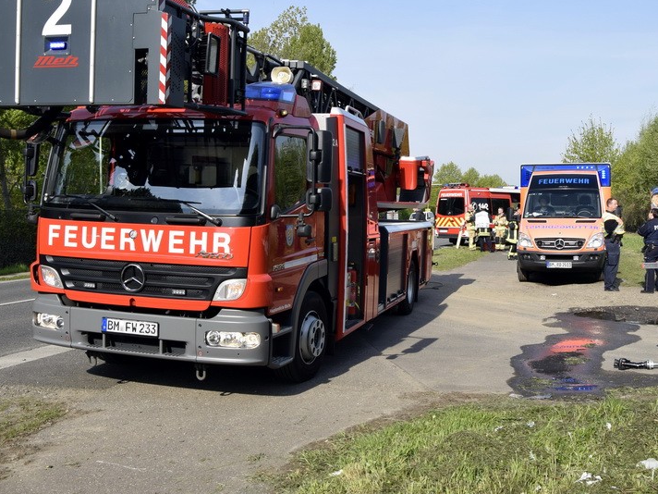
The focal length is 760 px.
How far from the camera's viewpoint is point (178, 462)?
16.9 feet

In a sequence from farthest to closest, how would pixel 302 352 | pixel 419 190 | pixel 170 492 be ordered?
1. pixel 419 190
2. pixel 302 352
3. pixel 170 492

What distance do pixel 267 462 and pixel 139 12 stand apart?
357 cm

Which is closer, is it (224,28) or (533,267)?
(224,28)

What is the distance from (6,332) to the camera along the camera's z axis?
10.4 metres

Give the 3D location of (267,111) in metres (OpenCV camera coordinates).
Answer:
(-0.55, -1.21, 6.82)

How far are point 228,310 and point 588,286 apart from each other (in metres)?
12.4

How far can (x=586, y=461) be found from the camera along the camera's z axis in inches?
176

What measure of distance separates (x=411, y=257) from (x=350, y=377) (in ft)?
15.5

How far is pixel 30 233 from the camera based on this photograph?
23.5 meters

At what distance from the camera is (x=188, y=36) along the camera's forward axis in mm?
6146

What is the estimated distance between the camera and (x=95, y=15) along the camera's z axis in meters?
6.18

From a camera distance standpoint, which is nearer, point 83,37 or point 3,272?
point 83,37

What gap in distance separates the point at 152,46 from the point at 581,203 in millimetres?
13502

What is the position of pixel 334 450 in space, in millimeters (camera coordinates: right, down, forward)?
(36, 1367, 5153)

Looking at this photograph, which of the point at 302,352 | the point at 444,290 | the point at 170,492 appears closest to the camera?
the point at 170,492

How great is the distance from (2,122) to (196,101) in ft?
63.9

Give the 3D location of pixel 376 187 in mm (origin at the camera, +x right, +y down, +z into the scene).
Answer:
(627, -783, 9994)

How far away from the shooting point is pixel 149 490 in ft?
15.2

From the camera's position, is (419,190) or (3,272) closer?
(419,190)

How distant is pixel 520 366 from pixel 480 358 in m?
0.58

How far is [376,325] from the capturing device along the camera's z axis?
1134cm

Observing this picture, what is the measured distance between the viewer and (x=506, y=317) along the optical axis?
1201 centimetres
